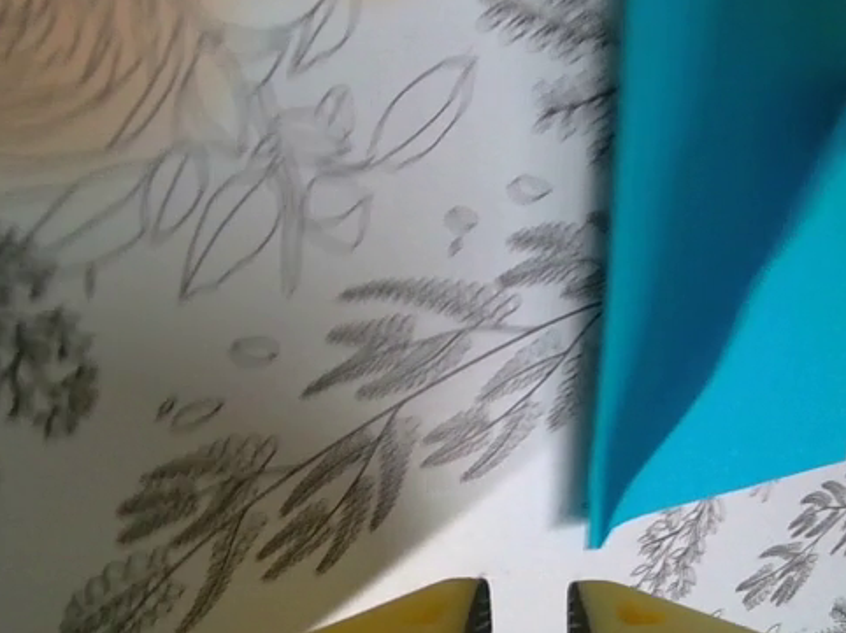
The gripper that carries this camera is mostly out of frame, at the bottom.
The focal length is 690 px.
Operator: Where's the blue paper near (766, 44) relative to the claw, left or right?
Robot: I'm going with right.
Operator: Identify whether the end effector should move up or down in the wrist image to point at the blue paper.
Robot: Should be up.
Operator: What depth does the camera see the blue paper at?
Robot: Around 5.1 inches.
